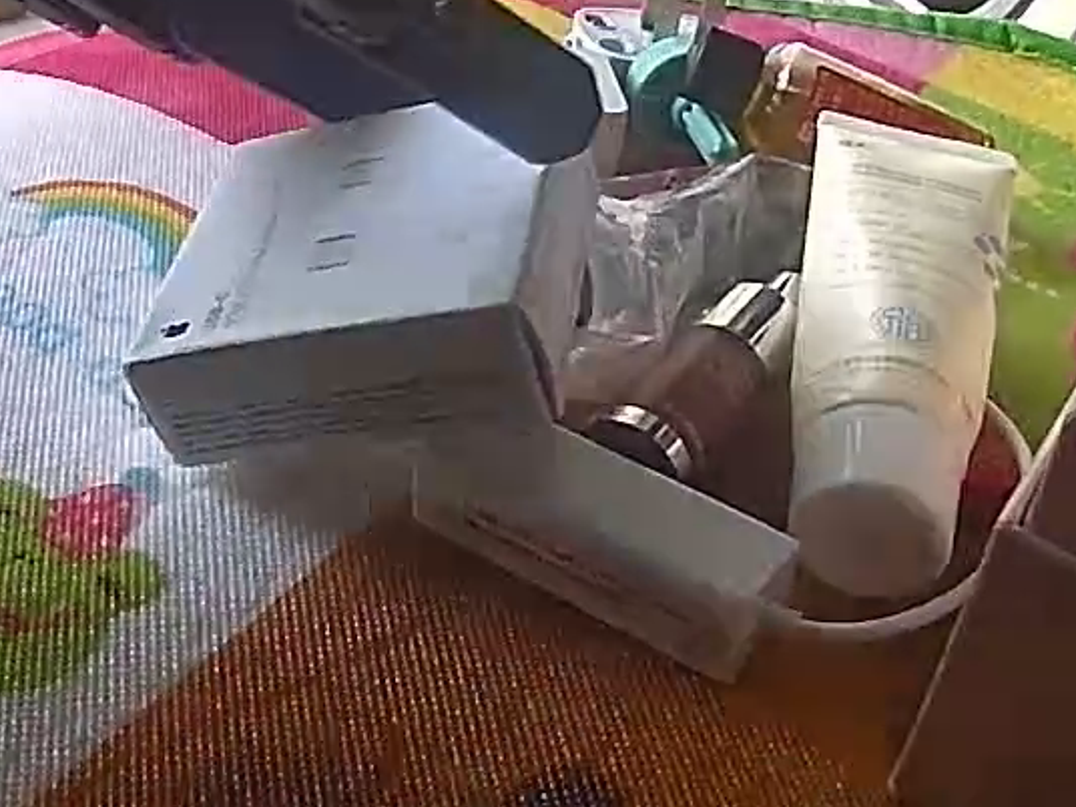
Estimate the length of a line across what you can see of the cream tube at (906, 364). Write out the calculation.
True size ≈ 3.6 cm
Opposite edges: (791, 351), (990, 374)
Size in the image = √((990 − 791)² + (374 − 351)²) = 200 px
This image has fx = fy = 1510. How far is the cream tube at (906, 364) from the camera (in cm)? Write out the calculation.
Distance from the camera = focal length × true size ÷ size in the image = 1510 × 3.6 ÷ 200 = 27.2 cm
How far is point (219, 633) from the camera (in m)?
0.222
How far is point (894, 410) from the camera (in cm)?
24.4
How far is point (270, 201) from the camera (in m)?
0.235
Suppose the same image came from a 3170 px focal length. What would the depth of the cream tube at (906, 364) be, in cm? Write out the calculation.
Distance from the camera = focal length × true size ÷ size in the image = 3170 × 3.6 ÷ 200 = 57.1 cm
